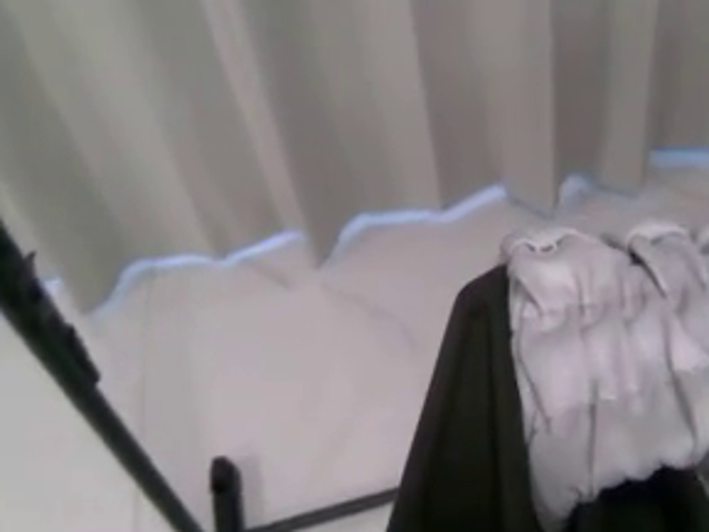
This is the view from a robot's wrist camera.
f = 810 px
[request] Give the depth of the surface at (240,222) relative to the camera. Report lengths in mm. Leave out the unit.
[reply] 1444
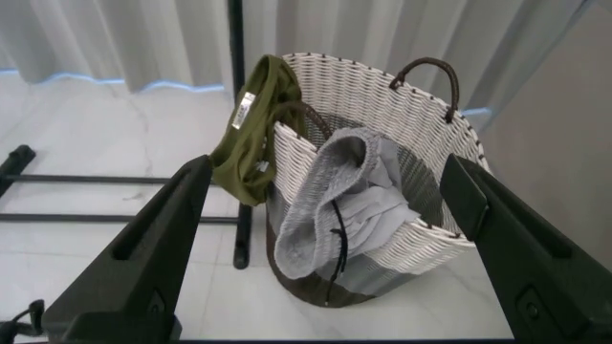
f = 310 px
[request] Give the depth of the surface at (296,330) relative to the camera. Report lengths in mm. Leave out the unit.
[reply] 703
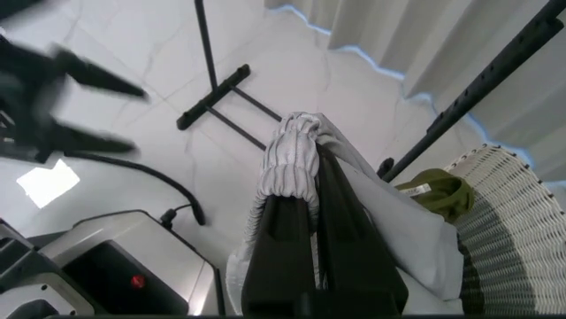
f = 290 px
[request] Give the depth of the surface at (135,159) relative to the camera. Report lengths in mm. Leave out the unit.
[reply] 1018
